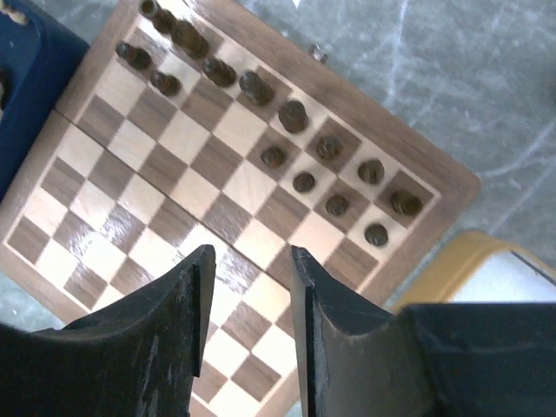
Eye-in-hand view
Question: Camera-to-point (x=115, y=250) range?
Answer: 295 millimeters.

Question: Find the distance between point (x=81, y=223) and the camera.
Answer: 296 millimeters.

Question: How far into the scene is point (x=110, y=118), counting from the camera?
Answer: 282 millimeters.

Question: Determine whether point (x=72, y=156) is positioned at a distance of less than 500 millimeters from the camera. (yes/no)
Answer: Yes.

